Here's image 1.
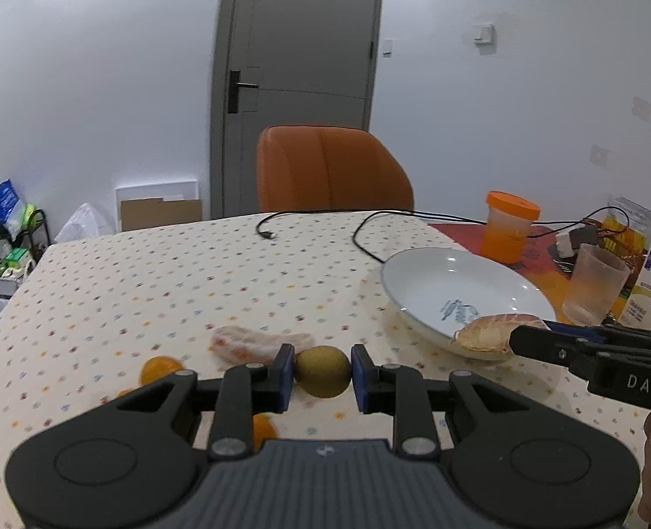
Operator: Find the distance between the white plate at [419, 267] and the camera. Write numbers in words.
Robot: thirty-nine centimetres
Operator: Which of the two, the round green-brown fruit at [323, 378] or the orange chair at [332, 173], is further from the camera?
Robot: the orange chair
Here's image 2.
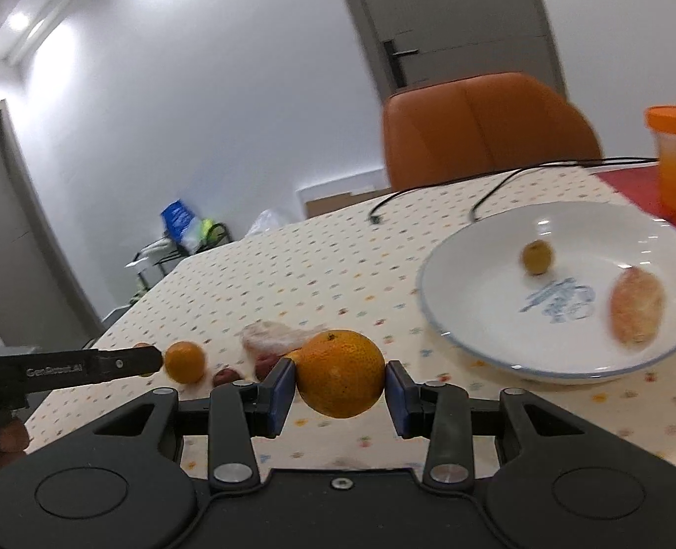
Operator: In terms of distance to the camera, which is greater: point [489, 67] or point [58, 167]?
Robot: point [58, 167]
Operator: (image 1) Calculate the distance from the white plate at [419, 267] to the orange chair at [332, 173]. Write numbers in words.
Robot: forty-seven centimetres
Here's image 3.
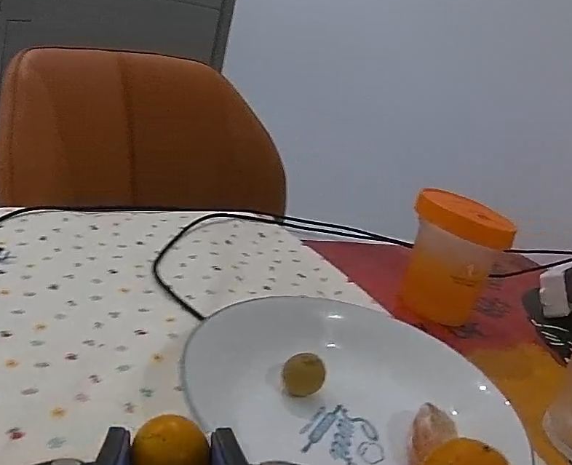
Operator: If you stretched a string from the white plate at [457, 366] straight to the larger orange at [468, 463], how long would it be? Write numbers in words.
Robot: sixteen centimetres
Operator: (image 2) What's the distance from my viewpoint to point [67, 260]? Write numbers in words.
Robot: two hundred twenty-four centimetres
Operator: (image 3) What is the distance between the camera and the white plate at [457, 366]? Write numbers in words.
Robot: thirty-five centimetres
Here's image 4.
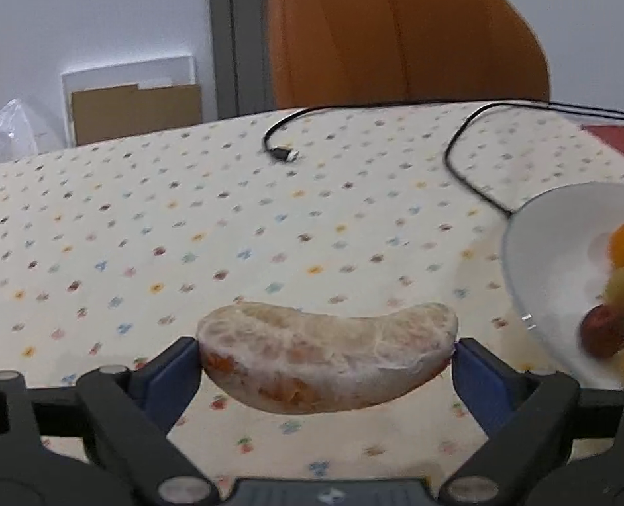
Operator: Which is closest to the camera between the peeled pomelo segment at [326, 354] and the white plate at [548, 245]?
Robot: the peeled pomelo segment
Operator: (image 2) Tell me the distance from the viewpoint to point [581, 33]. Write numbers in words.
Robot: ninety-six centimetres
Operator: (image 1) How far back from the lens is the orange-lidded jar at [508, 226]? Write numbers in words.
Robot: forty-eight centimetres
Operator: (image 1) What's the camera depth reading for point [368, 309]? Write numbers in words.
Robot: thirty-four centimetres
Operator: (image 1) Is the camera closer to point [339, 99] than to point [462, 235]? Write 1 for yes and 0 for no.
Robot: 0
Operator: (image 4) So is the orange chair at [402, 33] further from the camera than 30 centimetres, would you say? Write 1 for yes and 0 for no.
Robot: 1
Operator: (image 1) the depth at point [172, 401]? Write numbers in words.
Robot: seven centimetres
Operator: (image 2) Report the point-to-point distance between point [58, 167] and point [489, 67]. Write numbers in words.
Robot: two hundred eighty centimetres
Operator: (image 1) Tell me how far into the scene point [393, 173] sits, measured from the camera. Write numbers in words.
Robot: eighty-four centimetres
